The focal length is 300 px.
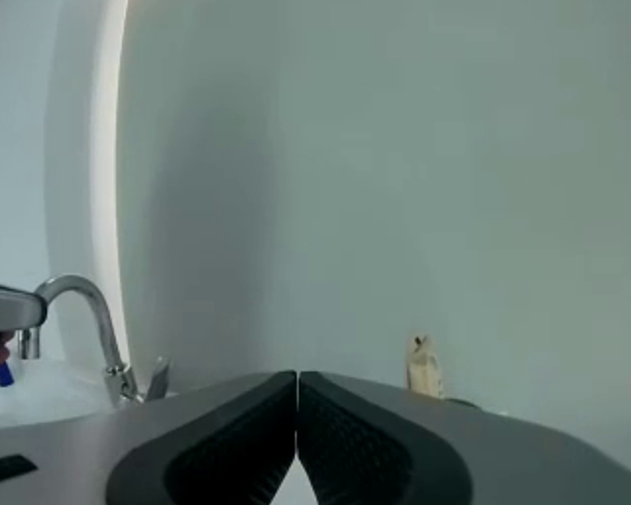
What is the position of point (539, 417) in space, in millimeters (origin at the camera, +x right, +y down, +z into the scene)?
(386, 295, 418)

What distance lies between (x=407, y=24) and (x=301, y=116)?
237mm

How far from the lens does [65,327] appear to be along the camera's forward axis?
0.49m

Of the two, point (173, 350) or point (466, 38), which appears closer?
point (466, 38)

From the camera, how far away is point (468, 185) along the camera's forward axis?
0.41 metres

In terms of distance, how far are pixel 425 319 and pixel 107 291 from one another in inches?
25.82

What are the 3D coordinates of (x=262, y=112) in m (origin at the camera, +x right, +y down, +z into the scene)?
(-0.092, -0.242, 0.474)

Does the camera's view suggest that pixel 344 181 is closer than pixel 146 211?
Yes

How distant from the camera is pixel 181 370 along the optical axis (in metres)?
0.59

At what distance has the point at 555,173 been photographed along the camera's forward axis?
368 mm

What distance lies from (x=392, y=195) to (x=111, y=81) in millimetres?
694

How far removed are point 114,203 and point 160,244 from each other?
169 millimetres

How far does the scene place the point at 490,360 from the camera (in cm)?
43.2

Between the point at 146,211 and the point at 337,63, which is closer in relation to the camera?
the point at 337,63

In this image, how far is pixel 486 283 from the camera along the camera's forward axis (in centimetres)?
42.0

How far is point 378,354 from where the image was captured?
47.9 centimetres

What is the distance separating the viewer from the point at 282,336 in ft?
1.71

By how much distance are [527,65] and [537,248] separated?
0.937 ft

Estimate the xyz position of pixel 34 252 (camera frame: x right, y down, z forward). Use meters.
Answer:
(-0.578, 0.015, 0.474)

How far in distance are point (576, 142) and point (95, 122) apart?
929mm

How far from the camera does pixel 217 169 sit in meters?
0.51
